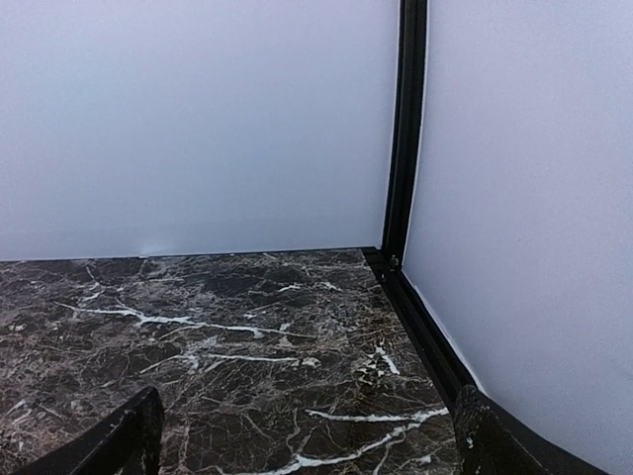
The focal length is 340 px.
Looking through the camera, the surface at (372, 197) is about 51.2 cm away.
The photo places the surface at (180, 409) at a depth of 24.0 cm.
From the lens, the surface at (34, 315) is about 31.9 cm away.
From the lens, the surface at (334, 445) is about 21.8 cm away.
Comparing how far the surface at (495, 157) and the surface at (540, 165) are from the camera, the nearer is the surface at (540, 165).
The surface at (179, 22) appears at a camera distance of 36.5 cm.
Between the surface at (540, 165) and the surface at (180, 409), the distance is 35.6 cm.
